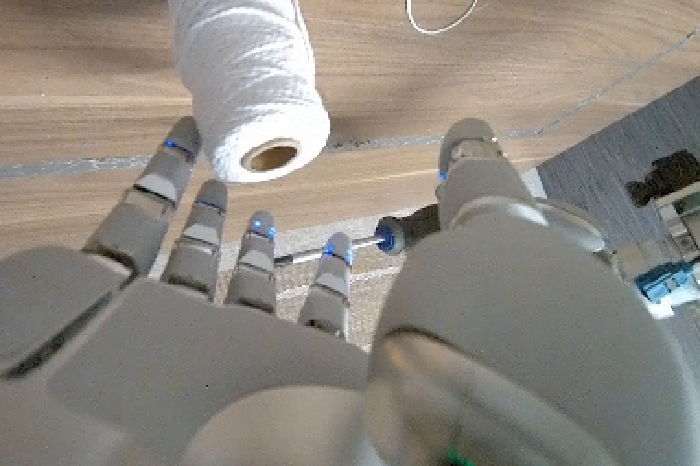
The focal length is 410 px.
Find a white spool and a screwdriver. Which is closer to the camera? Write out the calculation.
White spool: at (244, 45), depth ≈ 15.1 cm
Screwdriver: at (398, 233), depth ≈ 33.4 cm
Compare the depths: 15.1 < 33.4
Closer: white spool
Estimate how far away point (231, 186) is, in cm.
43.9
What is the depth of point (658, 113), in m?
1.338
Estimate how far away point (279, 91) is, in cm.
14.7
